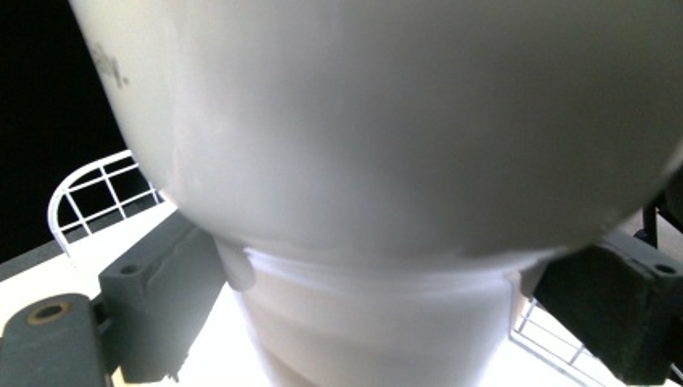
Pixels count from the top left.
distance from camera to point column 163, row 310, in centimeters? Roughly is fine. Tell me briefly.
The camera sees point column 163, row 310 at a depth of 7 cm.
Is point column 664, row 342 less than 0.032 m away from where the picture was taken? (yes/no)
No.
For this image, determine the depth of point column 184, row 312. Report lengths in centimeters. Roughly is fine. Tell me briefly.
Measured from the camera, point column 184, row 312 is 8 cm away.
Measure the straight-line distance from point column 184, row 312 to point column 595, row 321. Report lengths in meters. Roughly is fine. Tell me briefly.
The distance separating point column 184, row 312 and point column 595, row 321 is roughly 0.09 m.
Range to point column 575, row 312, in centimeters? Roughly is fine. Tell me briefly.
Point column 575, row 312 lies at roughly 8 cm from the camera.
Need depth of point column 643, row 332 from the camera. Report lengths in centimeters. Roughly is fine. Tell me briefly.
The range from the camera to point column 643, row 332 is 7 cm.
